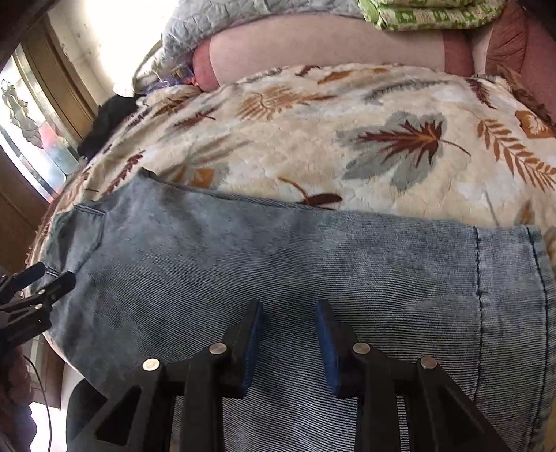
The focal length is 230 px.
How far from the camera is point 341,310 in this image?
0.354ft

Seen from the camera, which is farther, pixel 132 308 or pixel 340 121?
pixel 340 121

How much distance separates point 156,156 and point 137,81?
549 millimetres

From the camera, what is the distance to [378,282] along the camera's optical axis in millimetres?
111

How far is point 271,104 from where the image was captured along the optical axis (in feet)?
1.065

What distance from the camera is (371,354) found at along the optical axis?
0.066 m

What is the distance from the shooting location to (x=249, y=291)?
12.9 centimetres

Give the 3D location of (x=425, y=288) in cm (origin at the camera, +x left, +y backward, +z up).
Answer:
(-8.0, -10.0, -3.2)

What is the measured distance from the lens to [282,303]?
0.394 feet

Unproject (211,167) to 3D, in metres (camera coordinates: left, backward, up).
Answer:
(0.080, -0.257, 0.072)

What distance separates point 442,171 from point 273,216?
0.157 metres

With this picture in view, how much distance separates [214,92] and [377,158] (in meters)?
0.501

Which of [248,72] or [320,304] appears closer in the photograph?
[320,304]

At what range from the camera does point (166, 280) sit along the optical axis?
0.488ft

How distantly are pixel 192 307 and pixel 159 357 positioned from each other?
45 millimetres

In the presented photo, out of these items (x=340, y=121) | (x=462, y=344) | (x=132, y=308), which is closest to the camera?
(x=462, y=344)

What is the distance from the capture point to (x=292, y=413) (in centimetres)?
8.2
